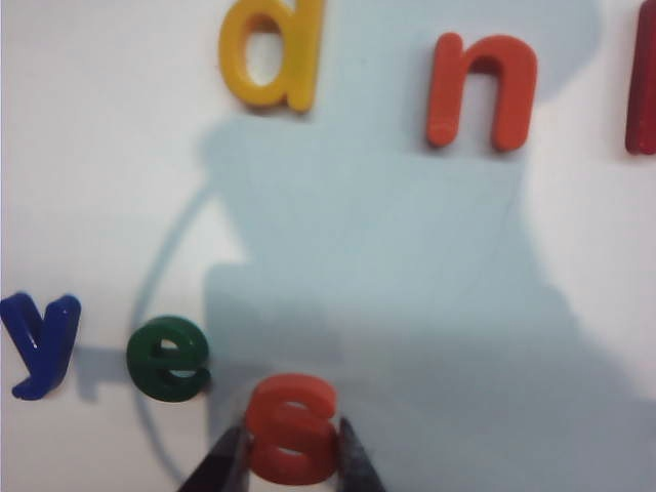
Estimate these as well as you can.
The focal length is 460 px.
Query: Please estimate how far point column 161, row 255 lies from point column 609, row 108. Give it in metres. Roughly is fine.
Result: 0.12
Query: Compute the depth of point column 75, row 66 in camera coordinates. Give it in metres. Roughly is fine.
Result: 0.12
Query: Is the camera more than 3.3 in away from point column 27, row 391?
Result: yes
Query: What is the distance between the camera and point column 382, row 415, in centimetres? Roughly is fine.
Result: 13
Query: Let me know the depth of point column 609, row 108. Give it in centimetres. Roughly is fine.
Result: 10
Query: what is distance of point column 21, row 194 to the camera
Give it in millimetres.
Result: 130
